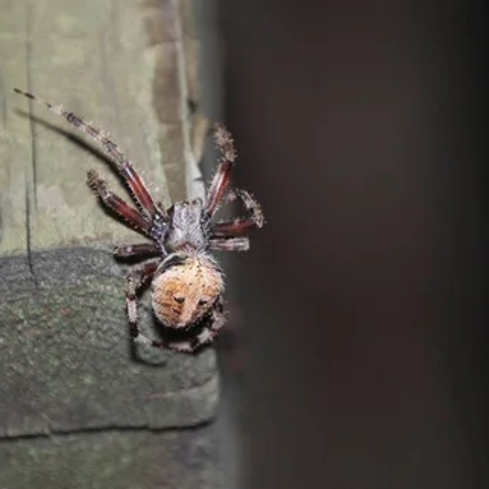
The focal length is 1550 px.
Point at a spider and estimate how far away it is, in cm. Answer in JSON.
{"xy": [175, 243], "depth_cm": 20.9}
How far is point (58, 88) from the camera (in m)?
0.159
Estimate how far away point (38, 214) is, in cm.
15.7
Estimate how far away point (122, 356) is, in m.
0.158
